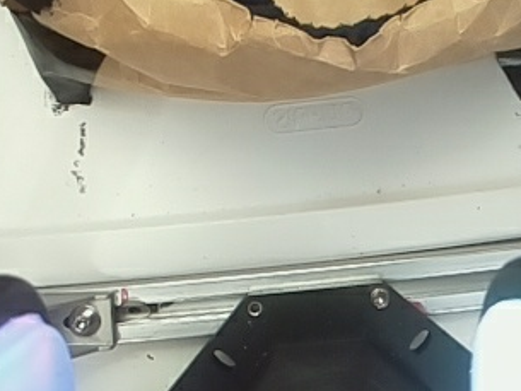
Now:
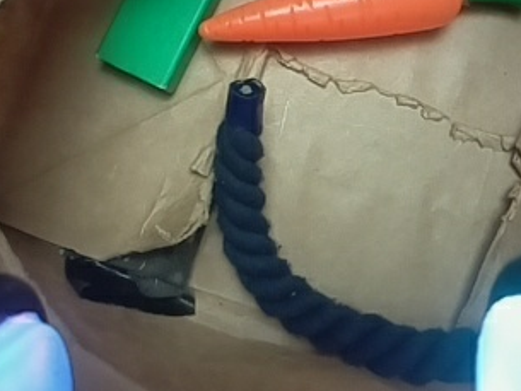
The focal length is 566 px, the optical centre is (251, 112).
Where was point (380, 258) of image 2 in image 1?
out of view
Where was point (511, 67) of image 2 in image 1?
out of view
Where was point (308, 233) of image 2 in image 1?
[302, 1]
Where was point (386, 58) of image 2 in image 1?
out of view
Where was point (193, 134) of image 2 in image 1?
out of view
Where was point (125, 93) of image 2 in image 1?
out of view
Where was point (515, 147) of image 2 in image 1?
out of view
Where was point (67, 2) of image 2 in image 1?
out of view
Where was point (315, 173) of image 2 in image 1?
out of view
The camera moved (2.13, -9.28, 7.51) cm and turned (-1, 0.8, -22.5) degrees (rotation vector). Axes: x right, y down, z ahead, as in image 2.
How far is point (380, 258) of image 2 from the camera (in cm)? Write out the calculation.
Match in image 1: out of view, so can't triangulate
Depth ≈ 21.0 cm
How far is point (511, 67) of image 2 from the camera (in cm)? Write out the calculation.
Match in image 1: out of view, so can't triangulate
Depth ≈ 21.7 cm
